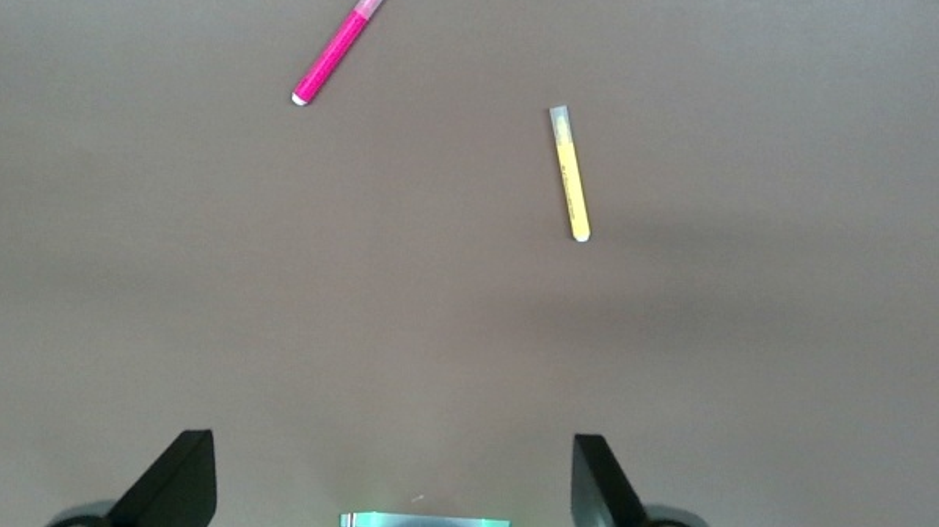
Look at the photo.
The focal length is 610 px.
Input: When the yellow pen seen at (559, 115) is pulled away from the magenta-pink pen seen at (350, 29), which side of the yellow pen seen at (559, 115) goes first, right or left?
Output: right
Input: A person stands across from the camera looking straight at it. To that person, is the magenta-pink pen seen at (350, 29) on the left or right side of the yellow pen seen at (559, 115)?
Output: right
